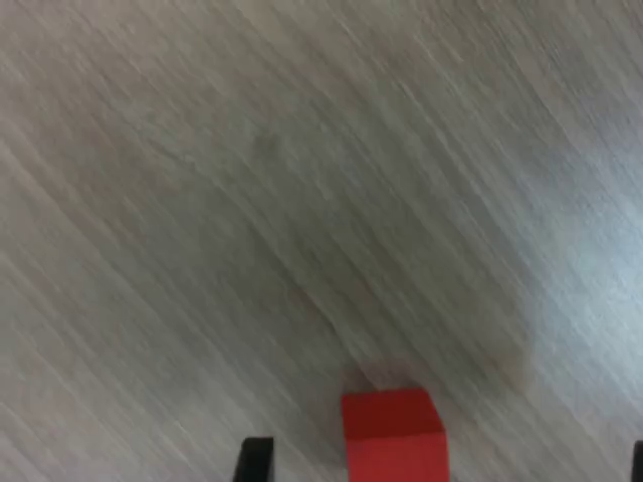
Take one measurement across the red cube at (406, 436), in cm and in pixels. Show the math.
Actual size: about 2.6 cm
Opposite edges: (345, 441), (446, 434)
Size in pixels = sqrt((446 - 345)^2 + (441 - 434)^2) = 101 px
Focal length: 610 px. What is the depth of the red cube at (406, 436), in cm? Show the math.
Depth = focal length * actual size / size in pixels = 610 * 2.6 / 101 = 15.7 cm
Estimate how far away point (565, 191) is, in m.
0.169
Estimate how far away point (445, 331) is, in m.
0.177
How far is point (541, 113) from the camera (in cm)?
16.4
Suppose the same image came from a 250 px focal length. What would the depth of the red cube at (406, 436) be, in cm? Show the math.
Depth = focal length * actual size / size in pixels = 250 * 2.6 / 101 = 6.4 cm
